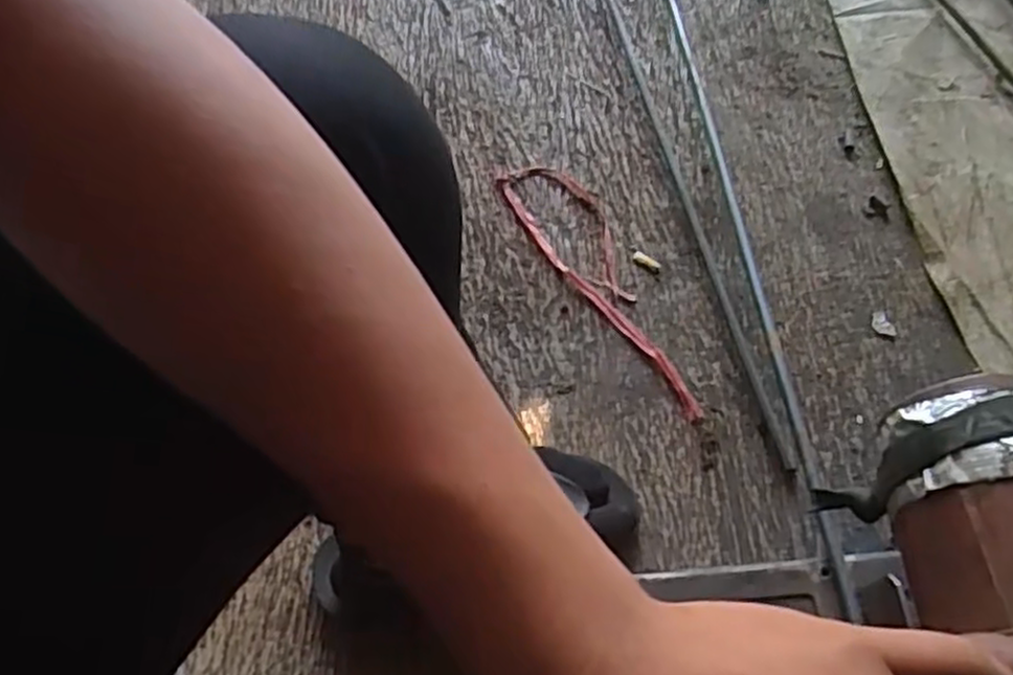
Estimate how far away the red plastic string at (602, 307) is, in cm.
81.3
